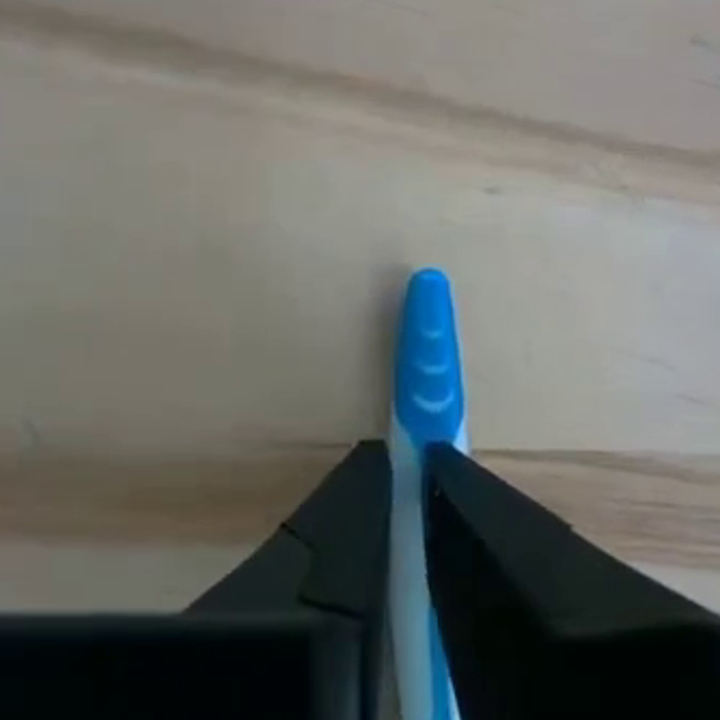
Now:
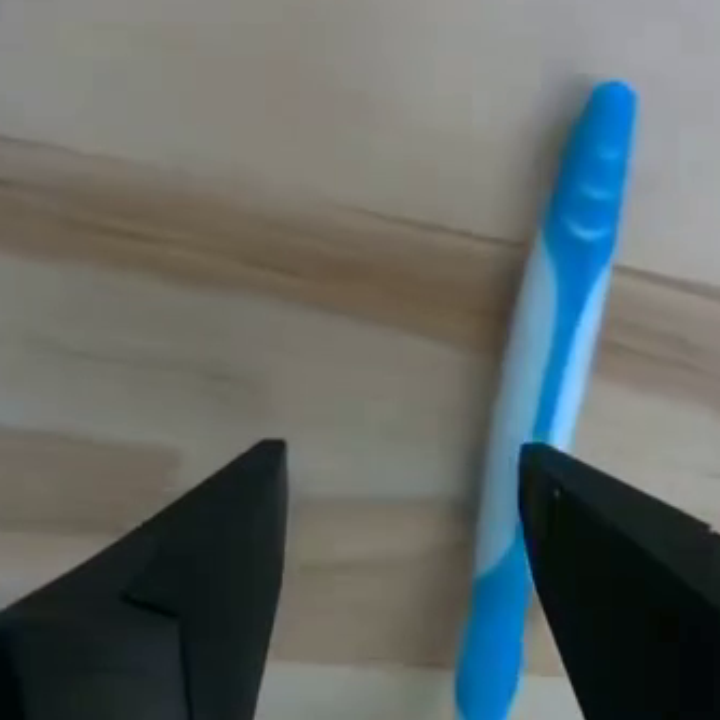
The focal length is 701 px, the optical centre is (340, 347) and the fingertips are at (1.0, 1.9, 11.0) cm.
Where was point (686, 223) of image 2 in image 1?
[523, 400]
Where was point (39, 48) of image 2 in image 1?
out of view
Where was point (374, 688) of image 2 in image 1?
out of view
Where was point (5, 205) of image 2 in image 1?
out of view
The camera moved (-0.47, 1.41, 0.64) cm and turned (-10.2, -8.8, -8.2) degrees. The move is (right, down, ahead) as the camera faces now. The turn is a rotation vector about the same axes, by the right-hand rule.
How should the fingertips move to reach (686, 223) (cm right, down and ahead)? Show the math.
In image 1: (523, 400)
Lens distortion: small
Corrected for the turn = (523, 400) rotated by (10.2, 8.8, 8.2) degrees = (642, 310)
Shift in y = 310 − 223 = 87 px
Pixels from centre = 310 − 347 = -37 px
Depth = (focal length × move down − pixels from centre × move ahead) ÷ shift = (701 × 1.41 − (-37) × 0.64) ÷ 87 = (988.41 − (-23.68)) ÷ 87 = 1012.09 ÷ 87 = 11.6 cm
Right of the camera = (x − centre x) × depth ÷ focal length = (686 − 340) × 11.6 ÷ 701 = 5.7 cm
Down from the camera = (y − centre y) × depth ÷ focal length = (223 − 347) × 11.6 ÷ 701 = -2.1 cm
From the fingertips = (right, down, depth) − fingertips = (5.7, -2.1, 11.6) − (1.0, 1.9, 11.0) = (4.7, -4.0, 0.6) cm
If I closed now, would that point be between the fingertips? no
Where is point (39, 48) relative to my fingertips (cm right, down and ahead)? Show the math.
In image 1: out of view, so can't triangulate
Depth by eye ≈ 9.2 cm
Right of the camera = (x − centre x) × depth ÷ focal length = (39 − 340) × 9.2 ÷ 701 = -4.0 cm
Down from the camera = (y − centre y) × depth ÷ focal length = (48 − 347) × 9.2 ÷ 701 = -3.9 cm
From the fingertips = (right, down, depth) − fingertips = (-4.0, -3.9, 9.2) − (1.0, 1.9, 11.0) = (-5.0, -5.8, -1.8) cm
If I closed now, would that point be between the fingertips? no
